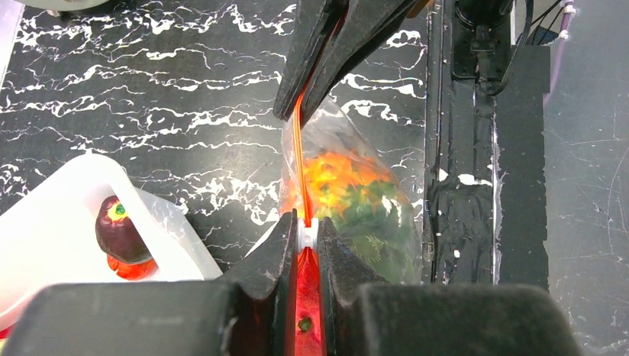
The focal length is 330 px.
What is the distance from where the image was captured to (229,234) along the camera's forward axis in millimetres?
430

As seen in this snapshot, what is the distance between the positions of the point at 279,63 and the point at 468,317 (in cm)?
48.0

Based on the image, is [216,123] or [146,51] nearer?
[216,123]

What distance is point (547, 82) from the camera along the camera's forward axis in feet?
1.317

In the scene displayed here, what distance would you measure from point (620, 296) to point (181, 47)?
0.642m

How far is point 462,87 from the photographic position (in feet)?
1.382

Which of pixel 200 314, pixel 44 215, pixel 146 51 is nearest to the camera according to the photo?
pixel 200 314

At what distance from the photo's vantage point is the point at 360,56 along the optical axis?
0.143 meters

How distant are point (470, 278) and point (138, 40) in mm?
590

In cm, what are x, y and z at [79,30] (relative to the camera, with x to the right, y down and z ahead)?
(-40.1, -25.2, 55.4)

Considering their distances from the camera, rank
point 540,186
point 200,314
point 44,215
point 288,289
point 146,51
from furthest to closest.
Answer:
1. point 146,51
2. point 540,186
3. point 44,215
4. point 288,289
5. point 200,314

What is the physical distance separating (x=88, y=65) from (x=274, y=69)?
32.2 cm

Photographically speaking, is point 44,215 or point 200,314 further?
point 44,215

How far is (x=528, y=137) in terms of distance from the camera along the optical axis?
1.284 ft

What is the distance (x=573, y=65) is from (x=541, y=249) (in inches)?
9.05

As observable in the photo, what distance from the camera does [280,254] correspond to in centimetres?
9.5

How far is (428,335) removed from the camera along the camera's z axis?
0.030m

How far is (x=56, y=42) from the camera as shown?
557mm

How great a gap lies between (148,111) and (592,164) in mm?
587

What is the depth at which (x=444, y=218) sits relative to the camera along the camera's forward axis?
0.393 metres

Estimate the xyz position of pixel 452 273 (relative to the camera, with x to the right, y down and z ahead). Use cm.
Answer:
(15.9, 11.0, 37.8)

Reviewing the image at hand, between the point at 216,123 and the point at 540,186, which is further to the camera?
the point at 216,123

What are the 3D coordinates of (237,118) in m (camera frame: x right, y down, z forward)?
(-0.108, -0.083, 0.465)
